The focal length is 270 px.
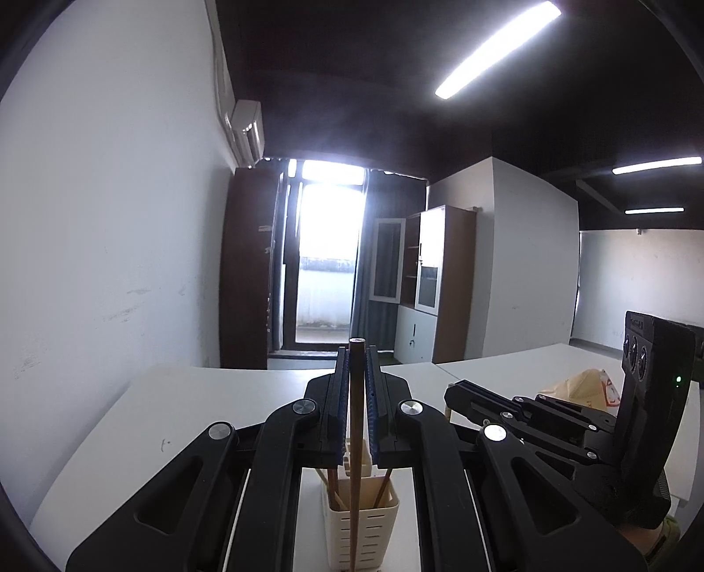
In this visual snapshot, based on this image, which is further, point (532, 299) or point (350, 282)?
point (350, 282)

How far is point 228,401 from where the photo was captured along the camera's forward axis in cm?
65.0

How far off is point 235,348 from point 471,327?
7.042 feet

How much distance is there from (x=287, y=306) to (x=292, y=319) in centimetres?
17.5

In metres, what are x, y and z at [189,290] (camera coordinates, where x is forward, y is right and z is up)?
(1.321, -0.939, 0.011)

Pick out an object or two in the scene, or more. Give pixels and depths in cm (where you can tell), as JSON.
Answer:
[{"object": "cream slotted utensil holder", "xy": [361, 528]}, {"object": "white table", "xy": [198, 396], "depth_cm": 63.9}, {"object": "dark brown chopstick", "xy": [355, 440]}, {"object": "tan paper bag", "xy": [585, 390]}]

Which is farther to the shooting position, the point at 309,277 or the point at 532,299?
the point at 309,277

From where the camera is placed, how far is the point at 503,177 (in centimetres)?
208.9

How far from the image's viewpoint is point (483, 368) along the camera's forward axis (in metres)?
1.027

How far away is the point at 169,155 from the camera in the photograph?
2.705 ft

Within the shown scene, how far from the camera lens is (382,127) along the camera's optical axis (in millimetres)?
2443

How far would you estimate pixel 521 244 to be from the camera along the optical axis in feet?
7.185

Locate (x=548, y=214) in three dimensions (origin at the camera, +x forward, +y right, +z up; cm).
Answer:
(224.4, 204.0, 82.7)

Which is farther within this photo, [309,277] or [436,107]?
[309,277]

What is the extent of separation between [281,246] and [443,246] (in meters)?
1.798

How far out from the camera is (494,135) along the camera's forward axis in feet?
6.843

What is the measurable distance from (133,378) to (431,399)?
1.013 metres

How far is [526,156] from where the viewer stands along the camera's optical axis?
86.43 inches
